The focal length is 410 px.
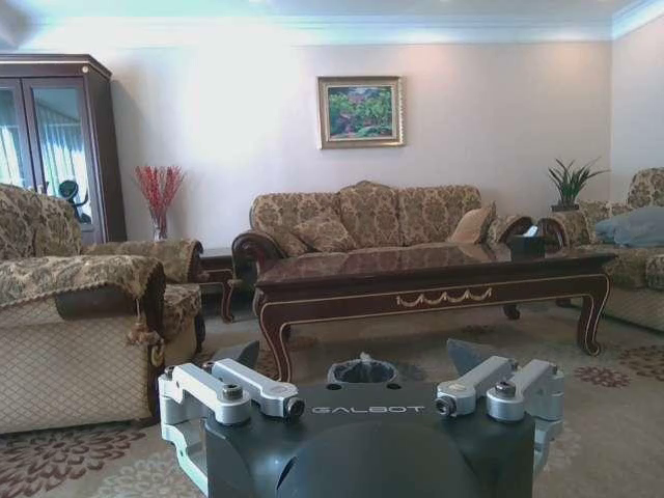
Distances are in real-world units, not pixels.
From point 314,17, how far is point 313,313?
295.5cm

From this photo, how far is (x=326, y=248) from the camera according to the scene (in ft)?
10.549

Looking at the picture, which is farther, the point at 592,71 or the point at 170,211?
the point at 592,71

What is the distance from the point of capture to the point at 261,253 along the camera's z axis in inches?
113.23

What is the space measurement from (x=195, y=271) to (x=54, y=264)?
3.212ft

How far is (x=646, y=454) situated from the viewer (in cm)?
121.0

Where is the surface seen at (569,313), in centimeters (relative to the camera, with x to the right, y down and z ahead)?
(157.9, 39.6, 271.6)

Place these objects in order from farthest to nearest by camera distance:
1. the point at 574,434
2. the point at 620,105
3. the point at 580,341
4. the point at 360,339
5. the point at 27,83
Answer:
the point at 620,105 → the point at 27,83 → the point at 360,339 → the point at 580,341 → the point at 574,434

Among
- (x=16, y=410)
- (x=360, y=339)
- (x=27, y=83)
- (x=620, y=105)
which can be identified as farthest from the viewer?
(x=620, y=105)

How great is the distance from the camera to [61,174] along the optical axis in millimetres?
3171

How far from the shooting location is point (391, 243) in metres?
3.537

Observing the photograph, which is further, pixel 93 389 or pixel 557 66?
pixel 557 66

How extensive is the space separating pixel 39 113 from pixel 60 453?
9.114ft

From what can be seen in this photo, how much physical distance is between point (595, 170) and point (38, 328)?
468.8 centimetres

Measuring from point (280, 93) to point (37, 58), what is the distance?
183.7 cm

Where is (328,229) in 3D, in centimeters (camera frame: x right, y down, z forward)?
(-4.0, -20.1, 330.2)

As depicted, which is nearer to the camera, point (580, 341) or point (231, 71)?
point (580, 341)

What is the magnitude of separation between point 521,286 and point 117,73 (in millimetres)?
3587

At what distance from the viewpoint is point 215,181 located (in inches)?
144.41

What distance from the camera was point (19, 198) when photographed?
179.9cm

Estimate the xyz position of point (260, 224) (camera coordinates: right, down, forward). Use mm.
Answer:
(-603, -251, 3403)

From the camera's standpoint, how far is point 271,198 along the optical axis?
3471mm

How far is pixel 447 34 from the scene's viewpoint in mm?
3784
